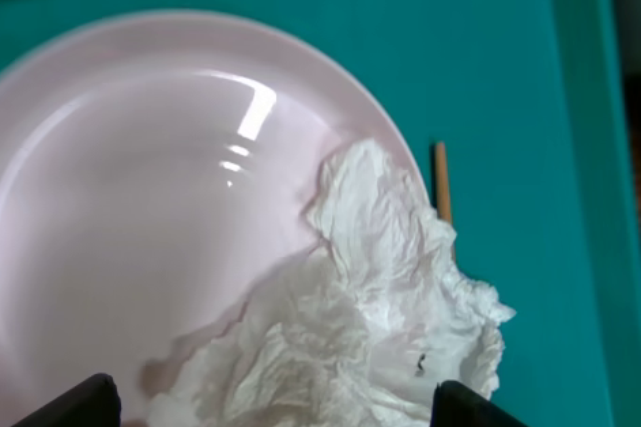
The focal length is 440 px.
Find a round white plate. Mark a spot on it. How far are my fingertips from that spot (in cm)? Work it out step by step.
Where the fingertips would meet: at (273, 398), depth ≈ 9.5 cm
Round white plate: at (120, 191), depth ≈ 17.0 cm
Ahead = object depth - fingertip depth = 17.0 - 9.5 = 7.5 cm
Right of the fingertips ≈ -5.9 cm
Down from the fingertips ≈ -5.3 cm
Total distance = √(ahead² + right² + down²) = √(7.5² + (-5.9)² + (-5.3)²) = 10.9 cm
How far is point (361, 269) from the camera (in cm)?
18.4
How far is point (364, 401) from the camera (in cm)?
16.5
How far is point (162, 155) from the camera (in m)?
0.171
